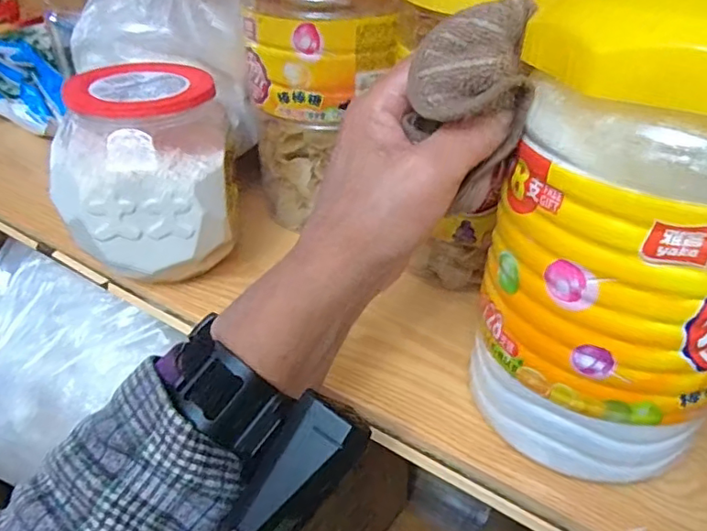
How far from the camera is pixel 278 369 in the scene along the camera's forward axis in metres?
0.260

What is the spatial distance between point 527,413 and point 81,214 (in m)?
0.320

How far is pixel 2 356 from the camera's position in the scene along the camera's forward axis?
0.490m

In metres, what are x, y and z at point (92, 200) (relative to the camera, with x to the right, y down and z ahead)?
(-0.179, -0.045, 0.384)

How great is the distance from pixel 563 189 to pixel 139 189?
27.7 cm

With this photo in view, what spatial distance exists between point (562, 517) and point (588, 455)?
4.0 cm

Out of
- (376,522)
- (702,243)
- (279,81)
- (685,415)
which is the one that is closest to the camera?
(702,243)

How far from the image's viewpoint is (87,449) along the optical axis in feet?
0.842

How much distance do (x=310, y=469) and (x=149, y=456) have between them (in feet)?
0.231

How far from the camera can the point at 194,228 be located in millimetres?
404

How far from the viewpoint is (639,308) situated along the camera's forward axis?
0.248 m

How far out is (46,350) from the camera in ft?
1.569

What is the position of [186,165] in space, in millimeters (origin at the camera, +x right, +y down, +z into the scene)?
(-119, -71, 399)

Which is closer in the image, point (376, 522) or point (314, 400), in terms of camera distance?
point (314, 400)

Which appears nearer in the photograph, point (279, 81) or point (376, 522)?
point (279, 81)

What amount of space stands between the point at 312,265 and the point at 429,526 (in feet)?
2.109

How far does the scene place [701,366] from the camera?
26.1 centimetres

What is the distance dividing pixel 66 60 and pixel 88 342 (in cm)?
26.5

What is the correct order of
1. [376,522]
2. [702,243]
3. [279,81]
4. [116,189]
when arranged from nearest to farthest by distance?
[702,243] < [116,189] < [279,81] < [376,522]

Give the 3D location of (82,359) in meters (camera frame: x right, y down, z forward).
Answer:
(-0.227, 0.079, 0.470)

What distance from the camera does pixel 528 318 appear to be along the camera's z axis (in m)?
0.287

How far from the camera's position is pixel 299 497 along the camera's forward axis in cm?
24.4

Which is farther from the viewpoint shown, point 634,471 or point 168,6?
point 168,6
